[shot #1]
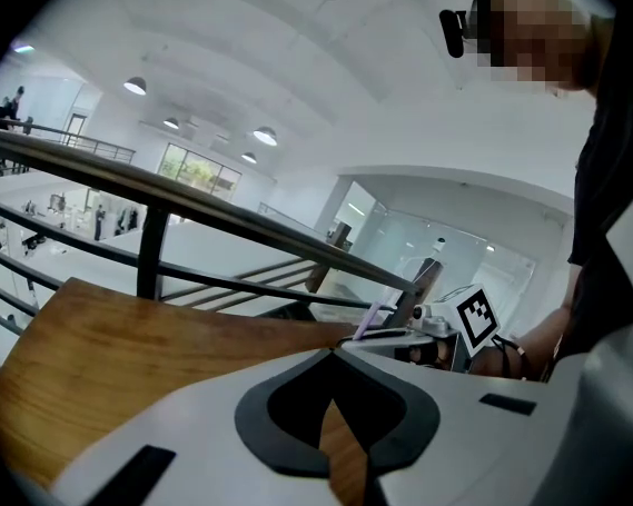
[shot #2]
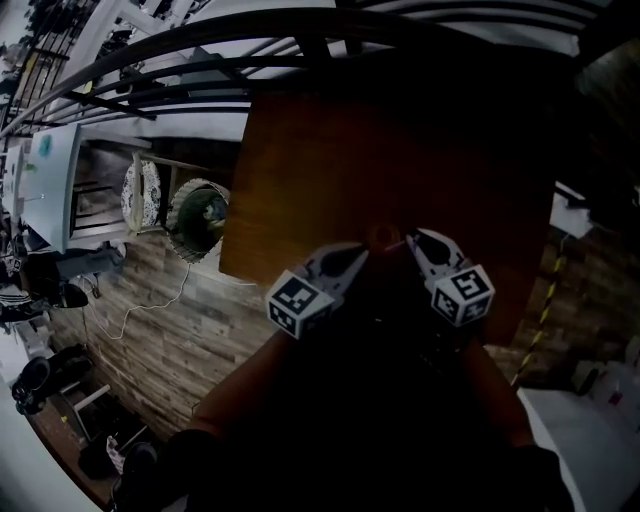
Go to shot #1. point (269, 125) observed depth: 420 cm
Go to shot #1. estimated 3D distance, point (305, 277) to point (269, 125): 455 cm
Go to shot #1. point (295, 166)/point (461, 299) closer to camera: point (461, 299)
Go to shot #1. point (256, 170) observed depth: 530 cm
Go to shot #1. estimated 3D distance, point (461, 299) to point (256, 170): 627 cm
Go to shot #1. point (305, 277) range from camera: 253 cm
